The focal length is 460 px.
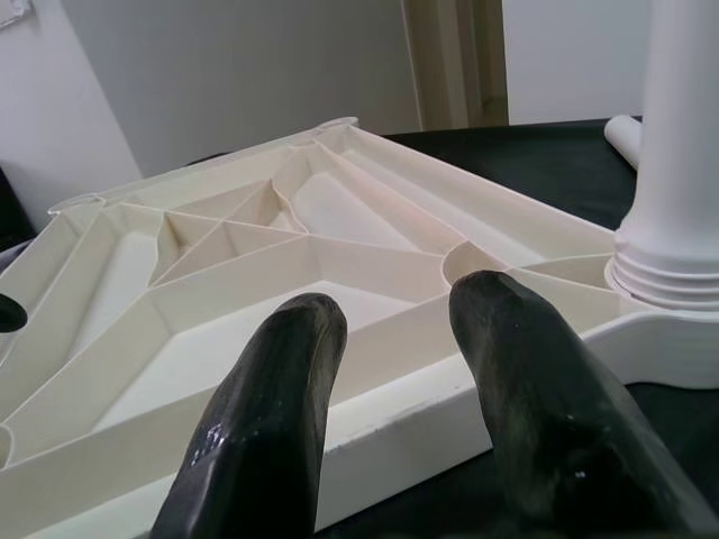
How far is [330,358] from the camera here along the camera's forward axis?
8.5 centimetres

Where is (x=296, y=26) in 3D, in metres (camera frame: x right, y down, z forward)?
(-0.116, -0.433, 0.828)

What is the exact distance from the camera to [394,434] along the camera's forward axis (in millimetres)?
117

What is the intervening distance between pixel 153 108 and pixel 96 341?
2.608 feet

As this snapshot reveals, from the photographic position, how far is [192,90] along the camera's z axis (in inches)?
33.02

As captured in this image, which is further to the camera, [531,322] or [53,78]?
[53,78]

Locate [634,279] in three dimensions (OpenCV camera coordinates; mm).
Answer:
(82, 5, 136)

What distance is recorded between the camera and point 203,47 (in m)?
0.826

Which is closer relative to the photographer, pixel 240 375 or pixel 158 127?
pixel 240 375

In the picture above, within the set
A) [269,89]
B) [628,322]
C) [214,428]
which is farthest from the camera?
[269,89]

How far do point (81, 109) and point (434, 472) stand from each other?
3.174 feet

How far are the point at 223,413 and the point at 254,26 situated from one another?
89.9 centimetres

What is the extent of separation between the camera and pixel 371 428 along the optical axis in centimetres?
11.6

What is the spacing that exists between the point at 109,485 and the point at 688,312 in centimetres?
16.9

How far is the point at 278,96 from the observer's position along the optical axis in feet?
2.775

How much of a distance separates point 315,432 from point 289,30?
0.890 meters

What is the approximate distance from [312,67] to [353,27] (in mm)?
107

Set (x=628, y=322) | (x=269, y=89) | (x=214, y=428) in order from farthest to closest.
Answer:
1. (x=269, y=89)
2. (x=628, y=322)
3. (x=214, y=428)

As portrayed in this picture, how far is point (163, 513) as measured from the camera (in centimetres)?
6.0

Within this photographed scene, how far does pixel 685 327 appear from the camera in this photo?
0.411 ft

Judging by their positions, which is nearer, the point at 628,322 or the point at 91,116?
the point at 628,322

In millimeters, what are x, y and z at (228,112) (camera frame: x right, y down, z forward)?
(-244, -281, 847)

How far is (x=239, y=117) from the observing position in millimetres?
849
